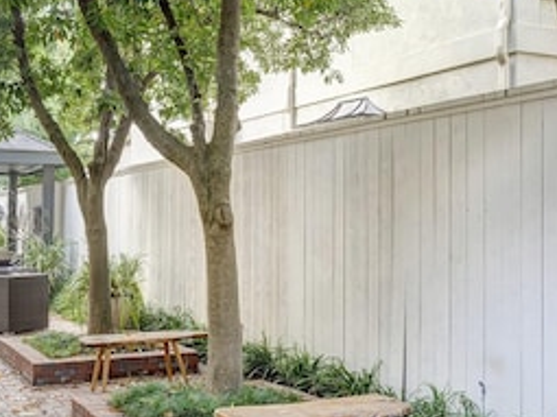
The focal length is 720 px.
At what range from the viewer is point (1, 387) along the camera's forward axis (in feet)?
19.6

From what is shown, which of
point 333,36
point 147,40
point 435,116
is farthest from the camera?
point 333,36

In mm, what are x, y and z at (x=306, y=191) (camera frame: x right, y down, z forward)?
(204, -139, 6018)

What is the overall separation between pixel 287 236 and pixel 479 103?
213 centimetres

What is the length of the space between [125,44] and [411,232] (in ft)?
9.43

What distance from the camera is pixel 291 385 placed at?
18.9ft

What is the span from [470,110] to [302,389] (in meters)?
2.41

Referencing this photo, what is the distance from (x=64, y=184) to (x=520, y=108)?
9.21m

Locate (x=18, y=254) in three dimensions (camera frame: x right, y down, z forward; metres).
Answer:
(-4.44, 0.79, 11.73)

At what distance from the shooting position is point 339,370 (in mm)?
5524

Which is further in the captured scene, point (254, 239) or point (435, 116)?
point (254, 239)

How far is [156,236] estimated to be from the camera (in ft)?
28.3

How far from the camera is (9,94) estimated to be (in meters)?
7.32

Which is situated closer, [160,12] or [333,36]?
[160,12]

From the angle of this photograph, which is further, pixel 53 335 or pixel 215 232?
pixel 53 335

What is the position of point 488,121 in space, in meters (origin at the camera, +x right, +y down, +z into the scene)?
(1.24, -0.53, 4.67)

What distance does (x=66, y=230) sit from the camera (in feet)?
39.3

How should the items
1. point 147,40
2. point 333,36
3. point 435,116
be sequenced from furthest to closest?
point 333,36, point 147,40, point 435,116

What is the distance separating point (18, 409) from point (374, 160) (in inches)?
130

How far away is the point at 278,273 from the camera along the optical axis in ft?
20.8

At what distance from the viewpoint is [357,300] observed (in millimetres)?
5561

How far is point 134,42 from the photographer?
5961 mm

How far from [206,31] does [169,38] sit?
59cm
